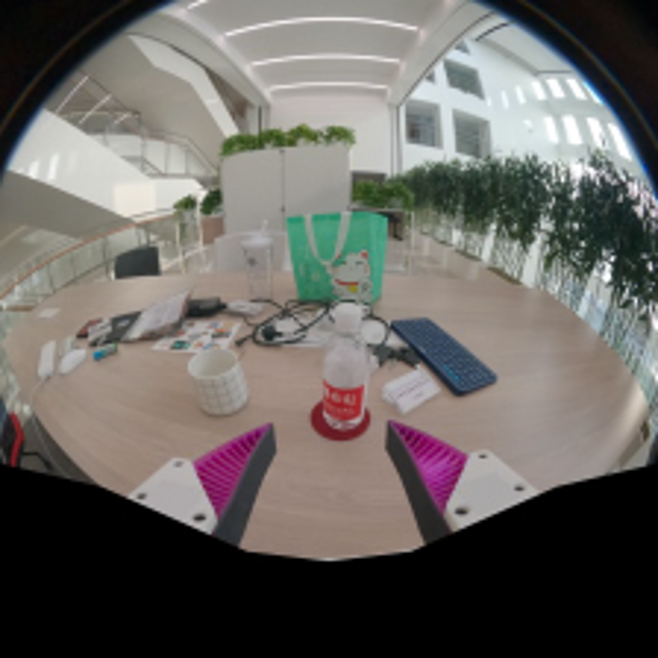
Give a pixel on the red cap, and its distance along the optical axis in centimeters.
I don't see any red cap in this image.
I'm trying to tell which is farther from the camera, pixel [442, 339] or the round pale wooden table at [177, 442]. Use a full sentence.
As for pixel [442, 339] and the round pale wooden table at [177, 442], the farther away is pixel [442, 339].
Is there a green paper bag in this image? Return a boolean.
True
Point to the white ceramic mug, then give the depth in centimeters.
[218, 380], 32.1 centimetres
